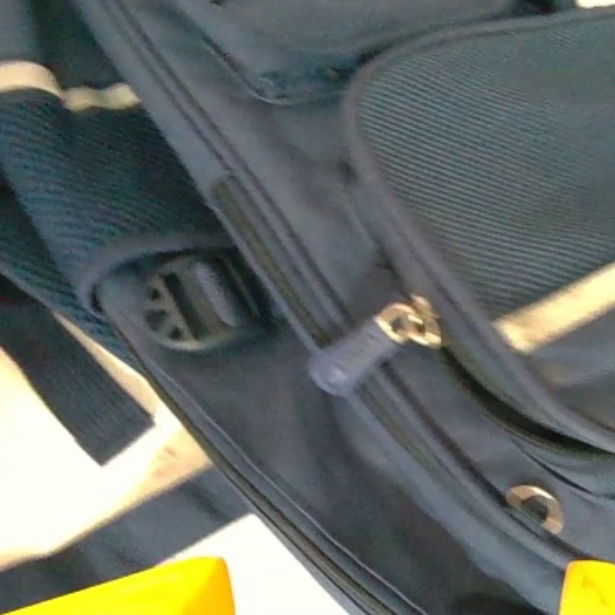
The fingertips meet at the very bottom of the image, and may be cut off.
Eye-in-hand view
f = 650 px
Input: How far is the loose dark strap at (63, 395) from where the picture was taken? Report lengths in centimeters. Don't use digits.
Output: Twenty-three centimetres.
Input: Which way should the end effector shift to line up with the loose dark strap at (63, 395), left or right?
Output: Left.
